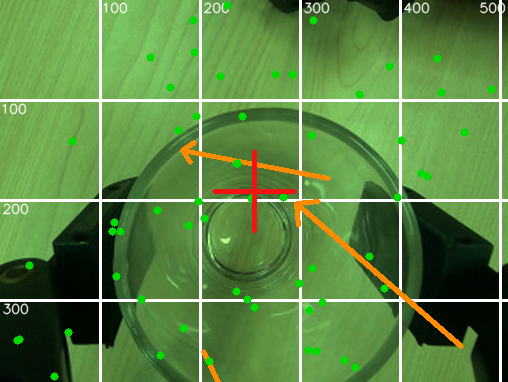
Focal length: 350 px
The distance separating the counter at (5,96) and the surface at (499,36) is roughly 267 mm.
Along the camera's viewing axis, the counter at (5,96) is 177 mm out.
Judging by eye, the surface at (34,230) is 173 mm from the camera.
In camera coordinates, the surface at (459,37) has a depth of 192 mm.
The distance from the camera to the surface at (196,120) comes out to 182 mm.
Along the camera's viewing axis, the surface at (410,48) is 190 mm out.
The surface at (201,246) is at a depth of 171 mm.
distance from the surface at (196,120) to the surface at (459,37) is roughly 146 mm
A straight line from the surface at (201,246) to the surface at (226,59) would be 100 mm long.
